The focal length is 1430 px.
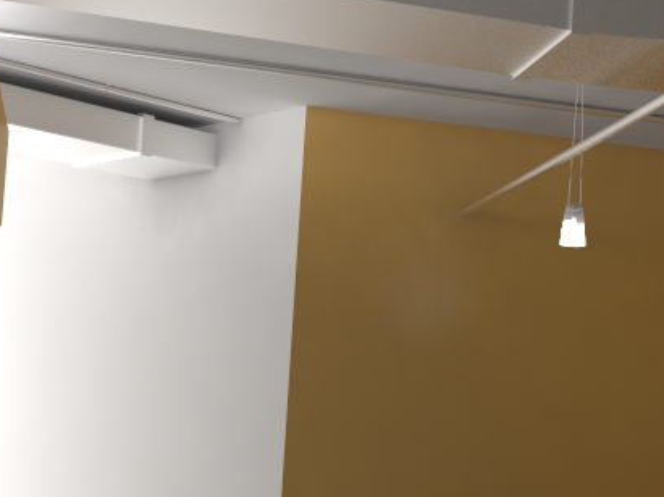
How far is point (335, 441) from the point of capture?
36.9ft

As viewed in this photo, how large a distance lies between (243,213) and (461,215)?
180 cm

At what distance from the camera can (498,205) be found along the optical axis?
11.7m

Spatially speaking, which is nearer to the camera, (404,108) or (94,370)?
(404,108)

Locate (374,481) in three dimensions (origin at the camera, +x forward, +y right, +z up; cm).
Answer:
(1125, 33, -184)

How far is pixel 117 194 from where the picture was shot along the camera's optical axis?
13518 mm

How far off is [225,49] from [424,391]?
3.17 m

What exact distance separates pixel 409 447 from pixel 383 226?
1777mm

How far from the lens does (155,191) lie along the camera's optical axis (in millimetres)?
13034

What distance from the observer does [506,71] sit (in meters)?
8.20

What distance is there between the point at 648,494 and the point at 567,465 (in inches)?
29.8

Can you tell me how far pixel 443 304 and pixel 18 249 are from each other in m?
5.17

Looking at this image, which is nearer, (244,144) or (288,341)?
(288,341)

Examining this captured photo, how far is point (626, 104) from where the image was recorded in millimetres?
10628

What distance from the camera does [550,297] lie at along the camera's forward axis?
11685 millimetres

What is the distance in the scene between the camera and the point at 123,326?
13.1 meters

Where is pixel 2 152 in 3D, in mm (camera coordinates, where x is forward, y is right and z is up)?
(10226, -2221, 640)

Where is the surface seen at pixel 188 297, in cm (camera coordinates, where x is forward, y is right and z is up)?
(1243, -121, -43)

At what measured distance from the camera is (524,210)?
462 inches

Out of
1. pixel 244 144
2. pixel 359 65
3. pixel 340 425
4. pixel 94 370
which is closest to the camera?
pixel 359 65

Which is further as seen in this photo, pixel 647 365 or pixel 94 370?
pixel 94 370

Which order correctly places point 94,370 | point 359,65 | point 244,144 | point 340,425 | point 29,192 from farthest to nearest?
point 29,192, point 94,370, point 244,144, point 340,425, point 359,65

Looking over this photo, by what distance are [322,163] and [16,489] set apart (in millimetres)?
5015
